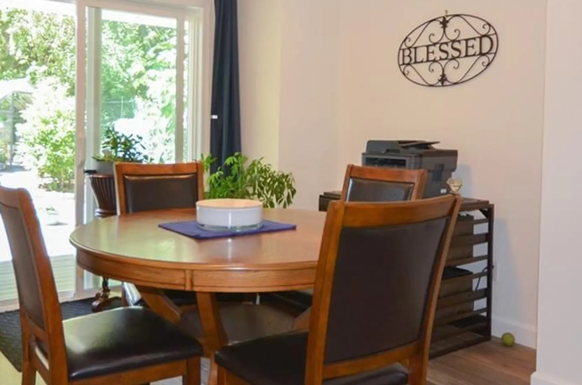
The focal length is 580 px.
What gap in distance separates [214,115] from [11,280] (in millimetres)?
1720

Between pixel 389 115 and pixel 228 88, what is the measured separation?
43.8 inches

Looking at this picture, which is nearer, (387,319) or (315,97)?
(387,319)

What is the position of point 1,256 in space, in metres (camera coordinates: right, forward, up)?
(-1.81, 3.49, -0.39)

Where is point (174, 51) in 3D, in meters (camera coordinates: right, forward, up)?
(-0.86, 4.06, 1.03)

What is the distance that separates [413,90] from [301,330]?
2.27m

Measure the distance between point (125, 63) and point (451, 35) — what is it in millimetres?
2124

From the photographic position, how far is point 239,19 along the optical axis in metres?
4.16

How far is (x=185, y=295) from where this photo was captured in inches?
91.3

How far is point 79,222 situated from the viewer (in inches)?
148

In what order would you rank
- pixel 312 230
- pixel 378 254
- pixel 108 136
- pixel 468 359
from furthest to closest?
pixel 108 136 > pixel 468 359 > pixel 312 230 > pixel 378 254

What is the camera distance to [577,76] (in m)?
2.46

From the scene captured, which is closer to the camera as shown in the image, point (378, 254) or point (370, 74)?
point (378, 254)

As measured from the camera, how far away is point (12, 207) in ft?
5.14

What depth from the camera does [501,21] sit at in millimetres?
3285

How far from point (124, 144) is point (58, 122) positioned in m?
0.44

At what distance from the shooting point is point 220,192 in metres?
2.72

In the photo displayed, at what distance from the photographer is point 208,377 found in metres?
2.53

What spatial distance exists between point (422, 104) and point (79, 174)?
2256 mm

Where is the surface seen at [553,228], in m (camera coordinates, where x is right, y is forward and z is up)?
(1.09, 2.58, -0.14)

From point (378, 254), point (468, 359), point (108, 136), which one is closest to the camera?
point (378, 254)

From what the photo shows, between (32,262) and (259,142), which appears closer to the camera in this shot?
(32,262)

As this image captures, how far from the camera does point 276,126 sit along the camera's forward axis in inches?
154
